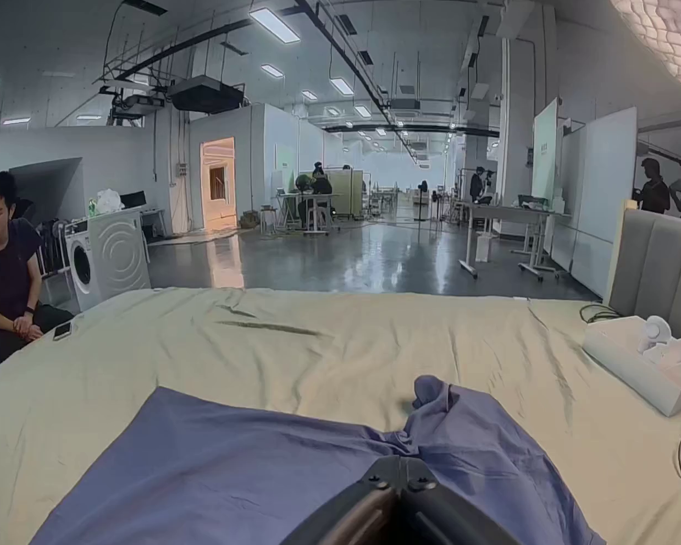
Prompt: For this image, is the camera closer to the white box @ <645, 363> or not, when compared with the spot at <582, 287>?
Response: yes

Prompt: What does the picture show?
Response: A gripper reaches over a purple-blue cloth on a bed with a cream sheet, in a large workshop-like room with people, tables and a washing machine in the background.

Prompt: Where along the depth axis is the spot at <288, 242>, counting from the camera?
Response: 17.3 feet

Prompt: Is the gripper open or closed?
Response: It looks closed.

